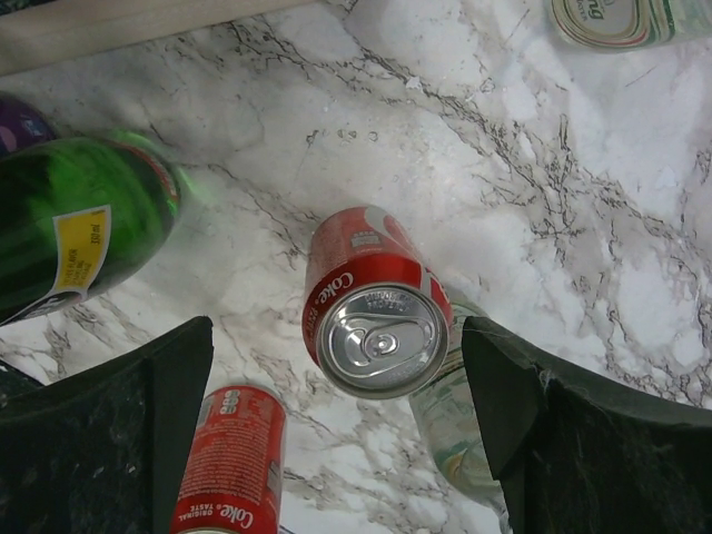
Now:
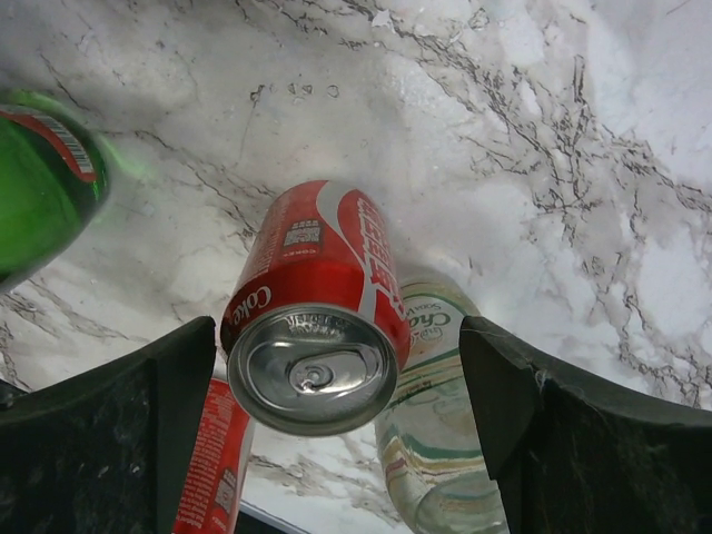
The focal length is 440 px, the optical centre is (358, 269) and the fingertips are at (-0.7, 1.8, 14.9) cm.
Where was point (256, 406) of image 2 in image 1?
[333, 372]
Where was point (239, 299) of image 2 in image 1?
[323, 284]
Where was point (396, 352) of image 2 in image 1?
[447, 324]
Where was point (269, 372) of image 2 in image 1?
[348, 342]
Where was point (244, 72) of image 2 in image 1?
[302, 120]
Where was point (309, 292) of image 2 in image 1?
[383, 275]
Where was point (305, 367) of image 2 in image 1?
[377, 337]
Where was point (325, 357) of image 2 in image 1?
[392, 328]
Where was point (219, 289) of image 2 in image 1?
[264, 303]
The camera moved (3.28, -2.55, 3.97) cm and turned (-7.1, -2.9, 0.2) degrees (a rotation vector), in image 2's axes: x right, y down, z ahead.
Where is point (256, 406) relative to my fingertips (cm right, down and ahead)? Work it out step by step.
In image 1: (333, 372)
Lens distortion: small
Without the rotation = (333, 372) rotated by (7.1, 2.9, -0.2) degrees = (356, 316)
Shift in x = 356 - 256 = 100 px
Pixels from centre = 356 - 358 = -2 px
Depth = (focal length * move right - pixels from centre * move ahead) / shift = (440 * 3.28 - (-2) * 3.97) / 100 = (1443.2 - (-7.94)) / 100 = 1451.14 / 100 = 14.5 cm
Right of the camera = (x - centre x) * depth / focal length = (256 - 358) * 14.5 / 440 = -3.4 cm
Down from the camera = (y - centre y) * depth / focal length = (406 - 269) * 14.5 / 440 = 4.5 cm
From the fingertips = (right, down, depth) - fingertips = (-3.4, 4.5, 14.5) - (-0.7, 1.8, 14.9) = (-2.7, 2.7, -0.4) cm
Would the fingertips close on that exact spot? maybe
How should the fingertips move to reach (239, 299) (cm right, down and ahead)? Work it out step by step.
In image 1: (323, 284)
Lens distortion: small
Without the rotation = (323, 284) rotated by (7.1, 2.9, -0.2) degrees = (345, 229)
Shift in x = 345 - 239 = 106 px
Pixels from centre = 345 - 358 = -13 px
Depth = (focal length * move right - pixels from centre * move ahead) / shift = (440 * 3.28 - (-13) * 3.97) / 106 = (1443.2 - (-51.61)) / 106 = 1494.81 / 106 = 14.1 cm
Right of the camera = (x - centre x) * depth / focal length = (239 - 358) * 14.1 / 440 = -3.8 cm
Down from the camera = (y - centre y) * depth / focal length = (299 - 269) * 14.1 / 440 = 1.0 cm
From the fingertips = (right, down, depth) - fingertips = (-3.8, 1.0, 14.1) - (-0.7, 1.8, 14.9) = (-3.1, -0.8, -0.8) cm
Would the fingertips close on that exact spot? maybe
